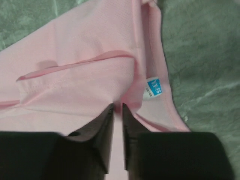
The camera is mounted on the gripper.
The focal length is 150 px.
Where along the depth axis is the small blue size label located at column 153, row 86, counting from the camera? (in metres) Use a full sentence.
The camera sees the small blue size label located at column 153, row 86 at a depth of 0.176 metres.
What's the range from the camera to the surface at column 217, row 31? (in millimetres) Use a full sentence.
The surface at column 217, row 31 sits 143 millimetres from the camera.
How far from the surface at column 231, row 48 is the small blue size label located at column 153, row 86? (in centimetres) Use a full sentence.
The direct distance between the small blue size label located at column 153, row 86 and the surface at column 231, row 48 works out to 8.7 centimetres.
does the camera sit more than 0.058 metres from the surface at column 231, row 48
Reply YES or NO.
YES
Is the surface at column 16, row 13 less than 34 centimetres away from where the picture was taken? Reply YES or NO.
YES
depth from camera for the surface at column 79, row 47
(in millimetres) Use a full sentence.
The surface at column 79, row 47 appears at a camera distance of 174 millimetres.
